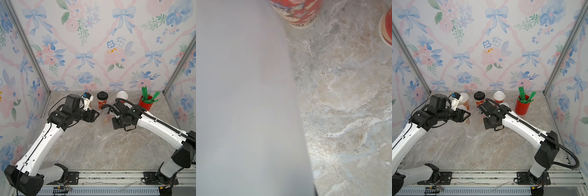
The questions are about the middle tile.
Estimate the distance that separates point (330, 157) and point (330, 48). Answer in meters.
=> 0.171 m
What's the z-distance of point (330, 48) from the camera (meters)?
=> 0.257 m
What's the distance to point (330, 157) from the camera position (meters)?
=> 0.285 m
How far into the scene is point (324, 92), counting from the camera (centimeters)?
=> 26.9 cm
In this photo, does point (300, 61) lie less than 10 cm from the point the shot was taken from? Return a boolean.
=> false
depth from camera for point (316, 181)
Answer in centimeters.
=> 29.5 cm
